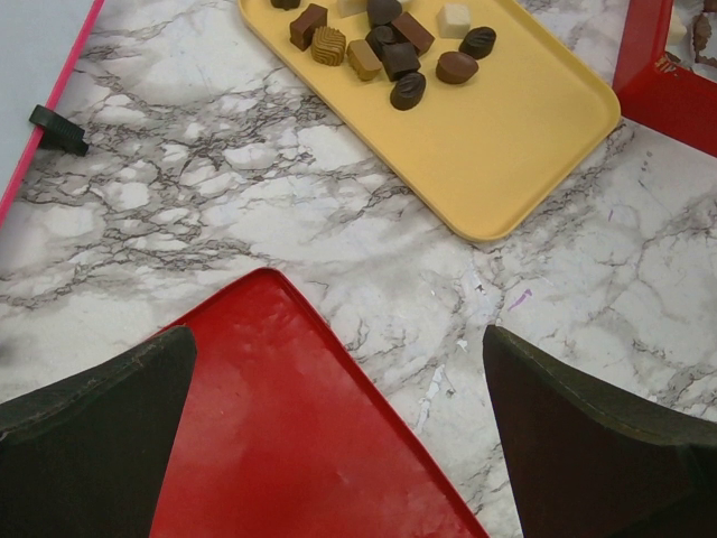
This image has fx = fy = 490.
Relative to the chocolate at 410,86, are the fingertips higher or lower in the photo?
Lower

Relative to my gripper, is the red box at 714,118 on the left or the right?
Right

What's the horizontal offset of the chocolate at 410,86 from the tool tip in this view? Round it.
Right by 5 centimeters

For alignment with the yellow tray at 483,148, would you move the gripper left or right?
Right

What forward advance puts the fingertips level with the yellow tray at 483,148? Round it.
26 centimeters

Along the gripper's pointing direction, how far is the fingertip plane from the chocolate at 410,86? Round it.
29 centimeters

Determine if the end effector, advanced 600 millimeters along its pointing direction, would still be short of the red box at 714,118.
No

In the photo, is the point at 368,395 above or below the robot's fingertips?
Below

